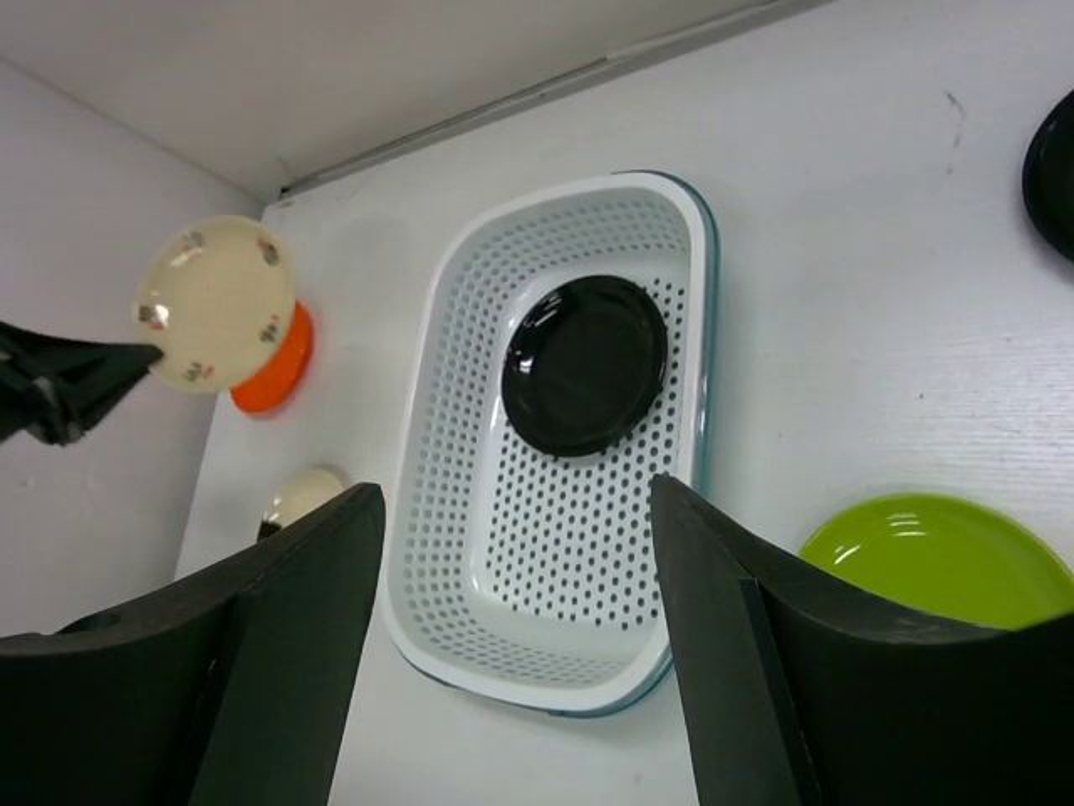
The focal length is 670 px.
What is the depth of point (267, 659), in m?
0.086
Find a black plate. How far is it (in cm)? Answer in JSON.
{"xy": [588, 353], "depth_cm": 52.3}
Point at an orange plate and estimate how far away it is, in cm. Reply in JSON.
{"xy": [271, 387], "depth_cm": 78.4}
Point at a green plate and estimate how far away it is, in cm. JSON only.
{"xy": [942, 554], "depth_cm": 36.8}
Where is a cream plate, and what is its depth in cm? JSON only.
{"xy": [213, 303], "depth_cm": 54.7}
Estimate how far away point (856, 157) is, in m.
0.463
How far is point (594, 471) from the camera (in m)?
0.508
